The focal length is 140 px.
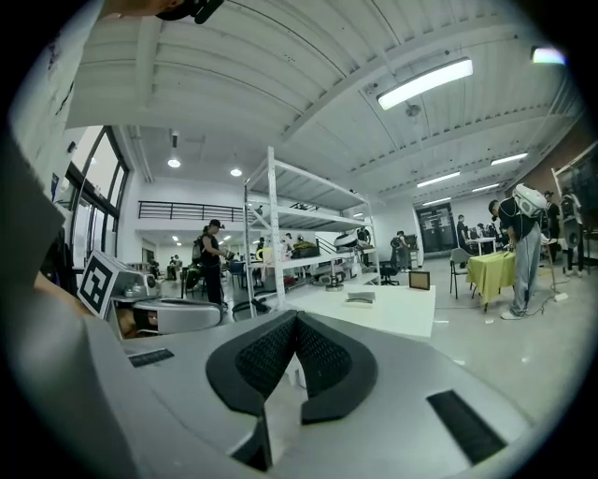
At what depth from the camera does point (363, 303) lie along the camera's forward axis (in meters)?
0.663

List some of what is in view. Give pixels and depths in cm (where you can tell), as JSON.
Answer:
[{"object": "table", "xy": [401, 314], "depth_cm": 48.6}, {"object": "glasses case", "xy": [362, 297]}]

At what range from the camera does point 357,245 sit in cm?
177.7

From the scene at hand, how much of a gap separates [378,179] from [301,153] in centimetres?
243.8

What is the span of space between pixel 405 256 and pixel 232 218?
7.372 m

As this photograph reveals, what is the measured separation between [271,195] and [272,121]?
4.806ft

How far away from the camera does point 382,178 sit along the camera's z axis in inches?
134.28

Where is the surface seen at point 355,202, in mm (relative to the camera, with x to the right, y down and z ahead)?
(957, -617, 2254)

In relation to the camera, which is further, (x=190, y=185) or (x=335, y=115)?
(x=190, y=185)

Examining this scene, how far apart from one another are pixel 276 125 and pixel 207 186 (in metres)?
5.277

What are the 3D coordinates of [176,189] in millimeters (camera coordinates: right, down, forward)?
(-5126, -2067, 4604)

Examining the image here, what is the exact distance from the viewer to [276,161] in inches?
42.40

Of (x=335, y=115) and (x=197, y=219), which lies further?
(x=197, y=219)

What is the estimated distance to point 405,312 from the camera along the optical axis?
499 millimetres

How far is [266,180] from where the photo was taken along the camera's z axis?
1362mm

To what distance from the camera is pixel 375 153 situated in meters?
2.421

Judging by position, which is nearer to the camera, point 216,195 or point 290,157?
point 290,157

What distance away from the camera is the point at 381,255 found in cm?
479.0
